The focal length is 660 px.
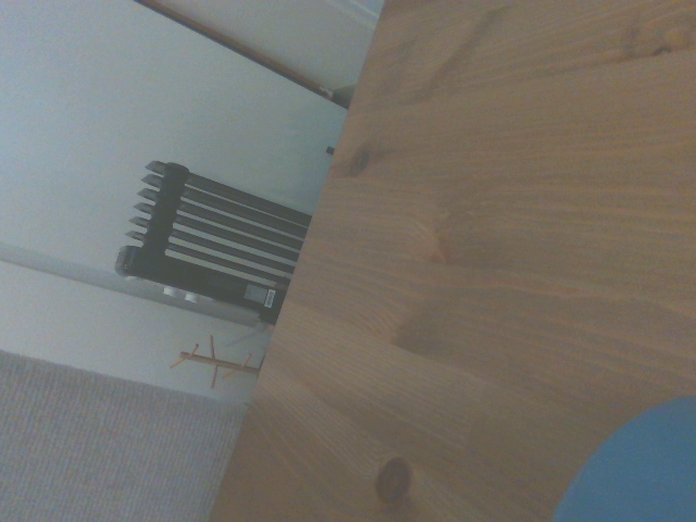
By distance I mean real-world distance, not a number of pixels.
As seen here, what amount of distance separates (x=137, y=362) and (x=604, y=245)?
2.46 m

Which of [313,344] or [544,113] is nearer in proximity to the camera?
[544,113]

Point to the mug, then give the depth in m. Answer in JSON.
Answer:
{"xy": [636, 469], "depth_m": 0.126}

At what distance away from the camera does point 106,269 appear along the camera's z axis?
7.627 feet

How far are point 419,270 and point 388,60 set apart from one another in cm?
18.3

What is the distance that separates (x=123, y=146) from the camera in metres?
2.25

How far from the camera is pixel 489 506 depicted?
0.26m

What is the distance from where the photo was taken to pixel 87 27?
2128 mm

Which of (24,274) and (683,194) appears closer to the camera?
(683,194)

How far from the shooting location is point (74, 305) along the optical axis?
2.39 metres

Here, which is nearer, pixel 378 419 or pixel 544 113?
pixel 544 113

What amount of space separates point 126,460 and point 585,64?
409mm

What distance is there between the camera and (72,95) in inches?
85.20

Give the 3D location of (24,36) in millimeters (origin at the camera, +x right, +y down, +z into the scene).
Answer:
(-1003, -729, 2077)

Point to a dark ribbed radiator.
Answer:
(212, 245)

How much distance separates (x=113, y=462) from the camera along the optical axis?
1.611ft

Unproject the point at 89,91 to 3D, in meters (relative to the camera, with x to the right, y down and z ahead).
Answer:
(-0.838, -0.582, 2.179)

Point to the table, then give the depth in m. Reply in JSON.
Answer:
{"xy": [489, 218], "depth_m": 0.310}

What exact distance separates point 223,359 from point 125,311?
0.43m

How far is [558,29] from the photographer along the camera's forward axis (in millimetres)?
309
